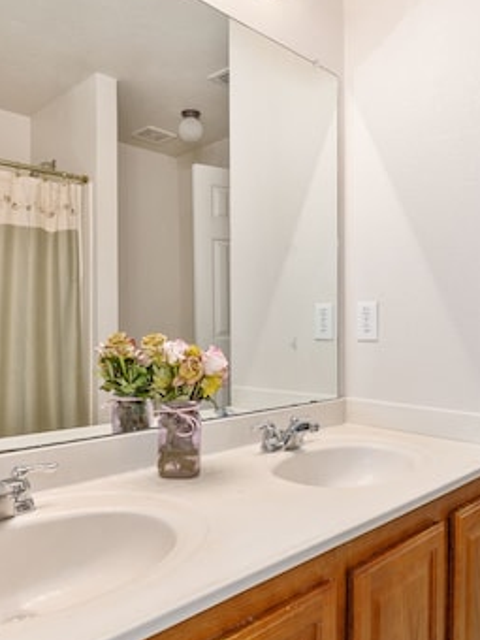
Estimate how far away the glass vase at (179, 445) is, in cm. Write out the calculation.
Opposite edges: (179, 402), (179, 479)
Real size ≈ 16.9 cm
Size in pixels = 479 - 402 = 77 px
Focal length ≈ 560 px
Depth = focal length · real size / size in pixels = 560 · 16.9 / 77 = 122.9 cm
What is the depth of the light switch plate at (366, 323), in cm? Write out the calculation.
Opposite edges: (367, 300), (367, 342)
Real size ≈ 13.8 cm
Size in pixels = 342 - 300 = 42 px
Depth = focal length · real size / size in pixels = 560 · 13.8 / 42 = 184.0 cm
